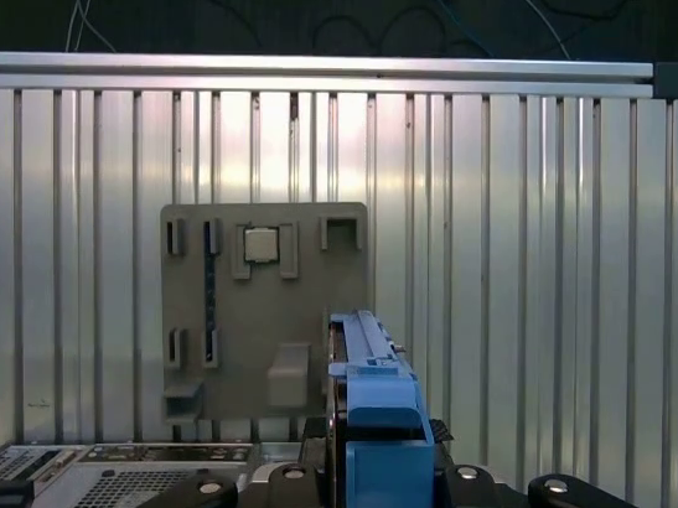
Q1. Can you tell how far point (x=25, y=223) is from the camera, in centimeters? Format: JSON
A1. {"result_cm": 49.5}

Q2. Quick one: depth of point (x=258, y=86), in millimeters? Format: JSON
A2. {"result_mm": 498}

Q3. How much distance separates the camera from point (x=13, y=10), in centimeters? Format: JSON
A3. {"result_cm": 133.2}

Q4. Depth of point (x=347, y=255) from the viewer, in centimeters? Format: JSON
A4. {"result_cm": 49.6}

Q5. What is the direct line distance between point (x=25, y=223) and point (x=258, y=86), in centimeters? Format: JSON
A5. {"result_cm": 27.5}

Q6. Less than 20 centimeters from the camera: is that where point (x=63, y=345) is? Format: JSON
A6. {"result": false}

